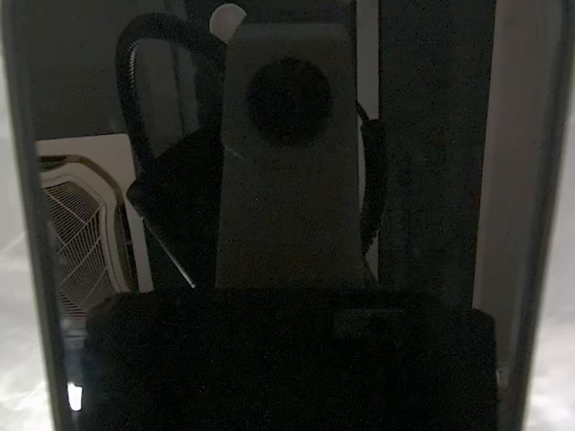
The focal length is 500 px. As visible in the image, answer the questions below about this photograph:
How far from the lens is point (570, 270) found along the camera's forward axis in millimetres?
136

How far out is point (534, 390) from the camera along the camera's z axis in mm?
140

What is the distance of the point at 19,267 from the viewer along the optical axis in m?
0.135

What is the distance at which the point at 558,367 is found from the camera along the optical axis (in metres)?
0.139

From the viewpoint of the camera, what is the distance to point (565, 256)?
13.6 centimetres

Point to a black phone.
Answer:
[289,136]
